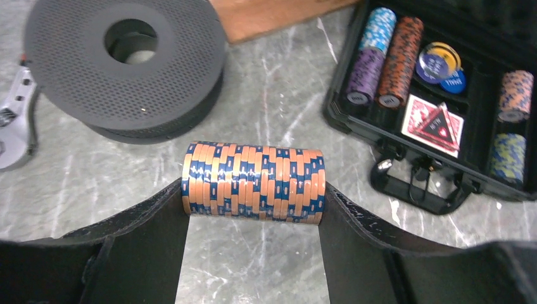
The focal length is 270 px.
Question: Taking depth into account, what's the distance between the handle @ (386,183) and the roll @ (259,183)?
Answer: 11.3 inches

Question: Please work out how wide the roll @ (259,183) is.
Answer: 1.4 inches

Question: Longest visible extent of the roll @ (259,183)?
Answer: 2.6 inches

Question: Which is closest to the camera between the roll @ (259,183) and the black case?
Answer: the roll

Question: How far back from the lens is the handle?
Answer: 14.2 inches

